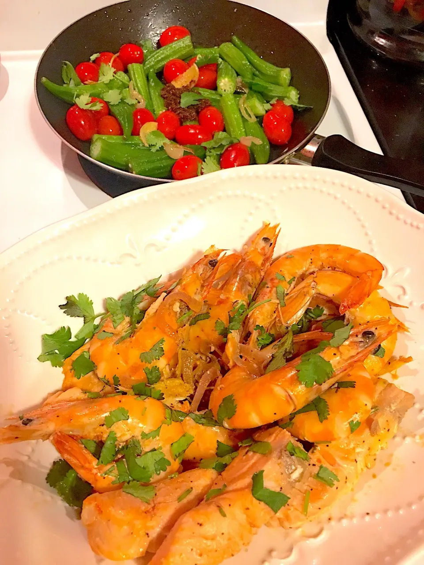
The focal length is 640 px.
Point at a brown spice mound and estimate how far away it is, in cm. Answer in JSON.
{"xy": [176, 100], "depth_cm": 60.3}
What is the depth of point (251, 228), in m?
0.467
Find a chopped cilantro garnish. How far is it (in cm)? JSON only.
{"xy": [68, 484], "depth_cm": 38.5}
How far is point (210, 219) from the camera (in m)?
0.465
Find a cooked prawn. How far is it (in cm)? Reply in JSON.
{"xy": [287, 383], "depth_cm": 38.0}
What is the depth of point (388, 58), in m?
0.674
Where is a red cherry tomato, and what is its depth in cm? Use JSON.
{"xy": [192, 135], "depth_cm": 56.3}
